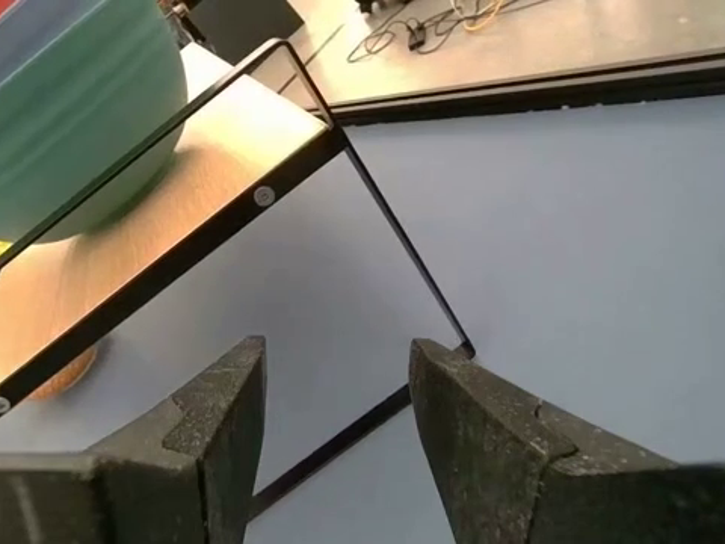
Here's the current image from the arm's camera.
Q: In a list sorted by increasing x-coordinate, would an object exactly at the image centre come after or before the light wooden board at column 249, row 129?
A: After
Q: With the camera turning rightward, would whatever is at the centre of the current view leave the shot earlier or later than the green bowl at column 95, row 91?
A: Later
